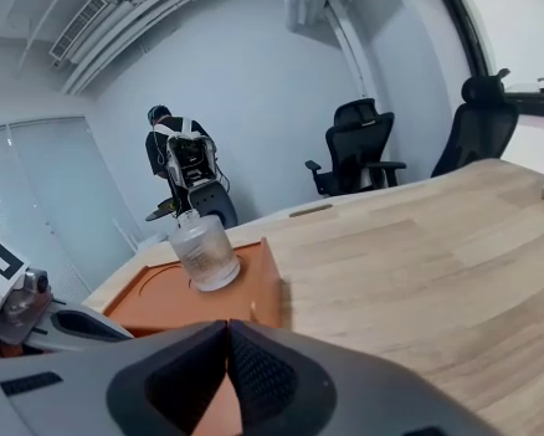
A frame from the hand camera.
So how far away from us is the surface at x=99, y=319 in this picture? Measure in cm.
12.8 centimeters.
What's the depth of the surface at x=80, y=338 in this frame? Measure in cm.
8.6 centimeters.
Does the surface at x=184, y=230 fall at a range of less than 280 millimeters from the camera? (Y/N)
Y.
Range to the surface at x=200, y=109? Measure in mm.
1785 millimeters.
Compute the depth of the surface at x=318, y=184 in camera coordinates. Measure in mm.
1708 millimeters.
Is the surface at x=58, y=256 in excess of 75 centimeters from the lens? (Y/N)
Y.
